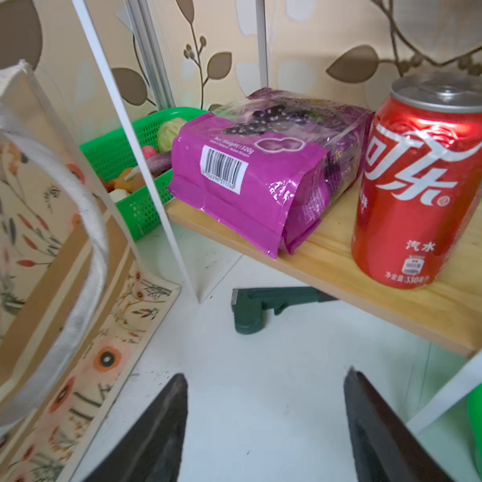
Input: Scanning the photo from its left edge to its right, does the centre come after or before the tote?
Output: After.
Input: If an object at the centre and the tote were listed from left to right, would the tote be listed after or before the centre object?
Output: Before.
